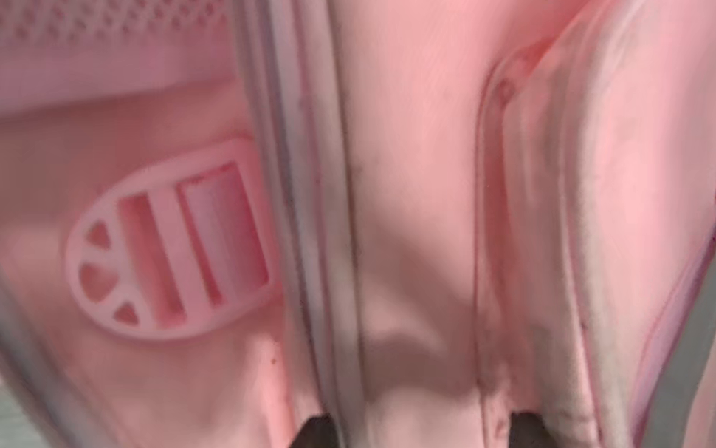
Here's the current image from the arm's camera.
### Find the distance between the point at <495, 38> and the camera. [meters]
0.079 meters.

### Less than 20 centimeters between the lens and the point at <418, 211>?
Yes.

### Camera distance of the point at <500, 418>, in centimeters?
10.2 centimeters.

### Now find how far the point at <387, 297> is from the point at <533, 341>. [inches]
1.1 inches.

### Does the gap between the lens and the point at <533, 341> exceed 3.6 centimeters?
Yes.

